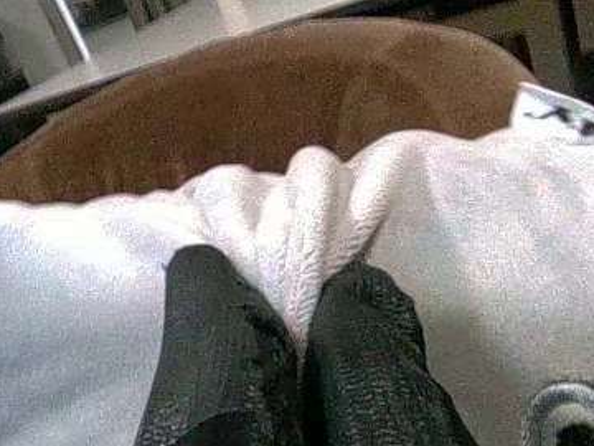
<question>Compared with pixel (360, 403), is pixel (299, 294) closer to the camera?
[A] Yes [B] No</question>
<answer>B</answer>
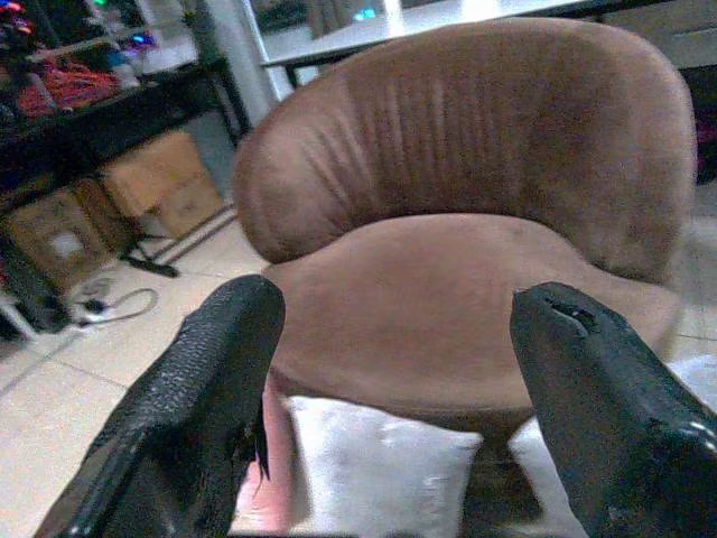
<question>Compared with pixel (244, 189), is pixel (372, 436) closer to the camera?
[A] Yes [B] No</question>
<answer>A</answer>
